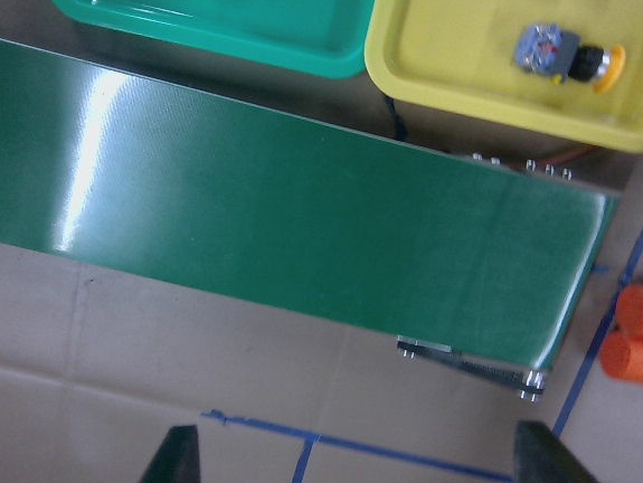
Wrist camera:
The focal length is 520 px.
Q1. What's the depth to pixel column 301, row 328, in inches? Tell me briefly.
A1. From the lens, pixel column 301, row 328 is about 19.2 in away.

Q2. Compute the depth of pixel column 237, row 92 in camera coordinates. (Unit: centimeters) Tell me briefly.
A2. The depth of pixel column 237, row 92 is 43.3 cm.

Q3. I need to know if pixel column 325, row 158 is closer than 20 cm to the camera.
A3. no

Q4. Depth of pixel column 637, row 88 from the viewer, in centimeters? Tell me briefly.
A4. Pixel column 637, row 88 appears at a camera distance of 42.7 cm.

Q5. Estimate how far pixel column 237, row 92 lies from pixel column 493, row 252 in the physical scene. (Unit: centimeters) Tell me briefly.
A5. The distance from pixel column 493, row 252 to pixel column 237, row 92 is 24.5 cm.

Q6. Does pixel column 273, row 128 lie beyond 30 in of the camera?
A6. no

